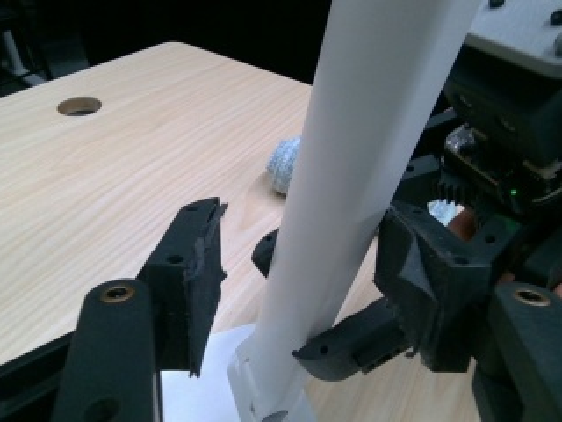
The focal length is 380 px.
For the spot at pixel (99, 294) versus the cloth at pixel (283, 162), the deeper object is the cloth at pixel (283, 162).
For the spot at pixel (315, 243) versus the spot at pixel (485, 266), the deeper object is the spot at pixel (315, 243).
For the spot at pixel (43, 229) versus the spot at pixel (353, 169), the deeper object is the spot at pixel (43, 229).
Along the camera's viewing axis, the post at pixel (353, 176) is 88 mm out.
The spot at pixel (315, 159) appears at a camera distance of 91 mm.
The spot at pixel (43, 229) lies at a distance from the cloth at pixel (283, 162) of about 203 mm.
